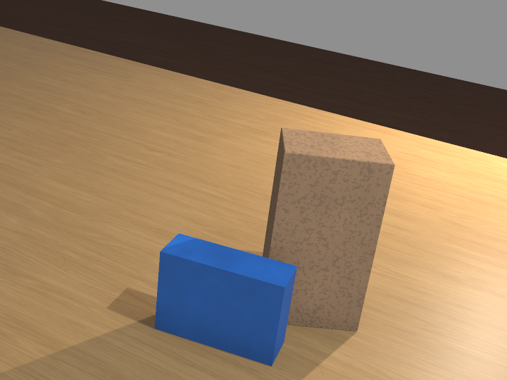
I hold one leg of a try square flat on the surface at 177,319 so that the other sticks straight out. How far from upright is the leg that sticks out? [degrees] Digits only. 90
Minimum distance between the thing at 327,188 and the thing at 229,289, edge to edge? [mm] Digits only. 21
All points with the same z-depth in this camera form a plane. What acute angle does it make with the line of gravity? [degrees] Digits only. 24
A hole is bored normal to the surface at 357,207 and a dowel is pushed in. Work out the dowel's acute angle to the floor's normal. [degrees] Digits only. 90
